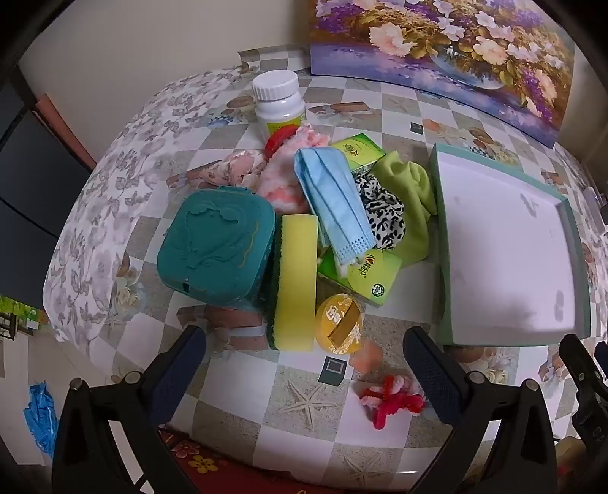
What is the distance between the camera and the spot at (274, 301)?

Maybe 6 inches.

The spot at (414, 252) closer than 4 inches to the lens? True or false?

false

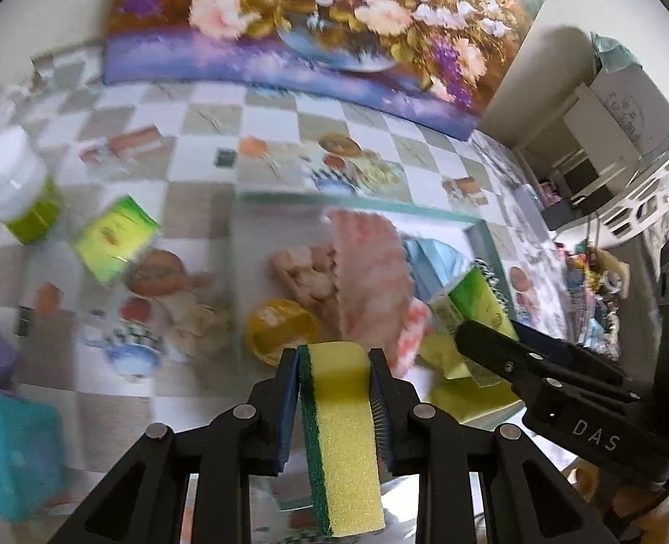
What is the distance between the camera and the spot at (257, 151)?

Maybe 11 inches.

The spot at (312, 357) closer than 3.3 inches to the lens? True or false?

false

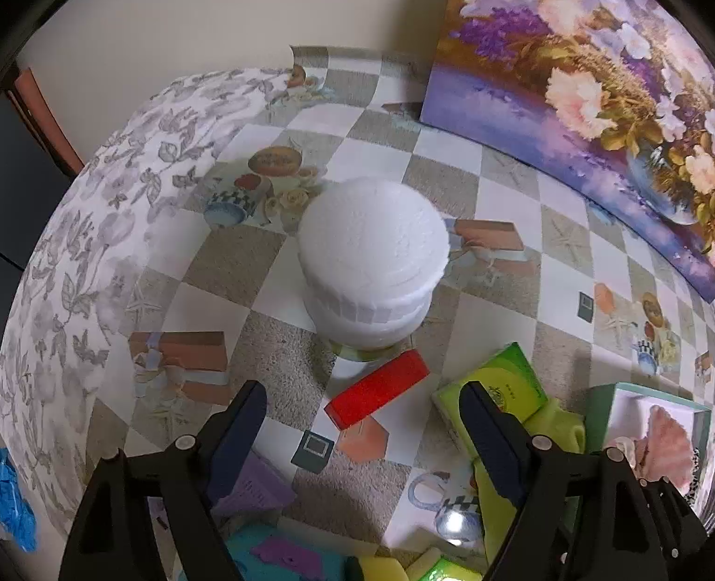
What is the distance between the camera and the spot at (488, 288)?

Maybe 8 inches.

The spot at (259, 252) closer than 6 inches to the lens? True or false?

false

